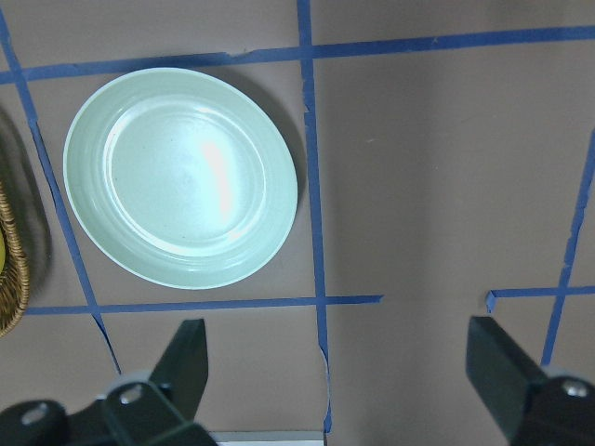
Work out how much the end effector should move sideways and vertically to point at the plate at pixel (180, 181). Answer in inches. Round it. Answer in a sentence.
The move is 5 inches left and 1 inch up.
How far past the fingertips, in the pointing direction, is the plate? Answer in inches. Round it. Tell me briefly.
The plate: 9 inches.
